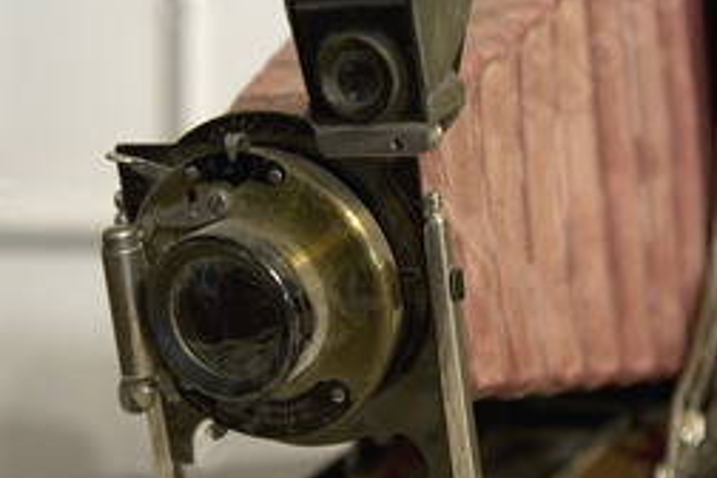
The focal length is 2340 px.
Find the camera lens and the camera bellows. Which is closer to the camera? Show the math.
Camera lens: pixel (229, 317), depth ≈ 45.7 cm
Camera bellows: pixel (567, 123), depth ≈ 54.5 cm
Comparison: 45.7 < 54.5
Closer: camera lens
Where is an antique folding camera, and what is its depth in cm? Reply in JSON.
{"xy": [539, 186], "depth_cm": 53.2}
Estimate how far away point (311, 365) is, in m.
0.463
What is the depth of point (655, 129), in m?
0.575
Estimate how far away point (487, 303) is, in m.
0.503
